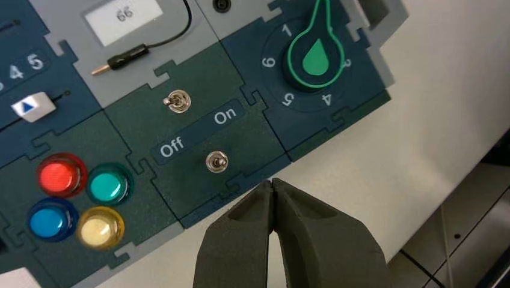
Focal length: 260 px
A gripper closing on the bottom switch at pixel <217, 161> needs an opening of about 0.7 inches.
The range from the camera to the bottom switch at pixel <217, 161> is 7.7 inches.
